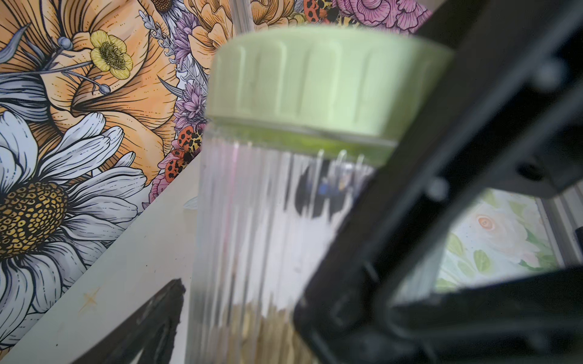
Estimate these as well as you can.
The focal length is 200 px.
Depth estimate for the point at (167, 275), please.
The point at (167, 275) sits about 34.8 cm away.
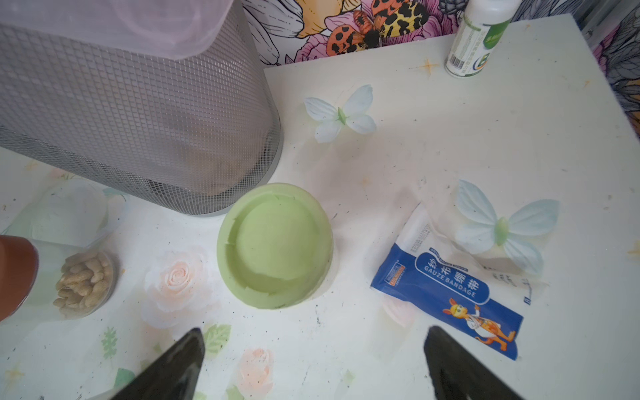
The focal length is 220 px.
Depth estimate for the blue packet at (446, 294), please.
The blue packet at (446, 294) sits about 21.2 cm away.
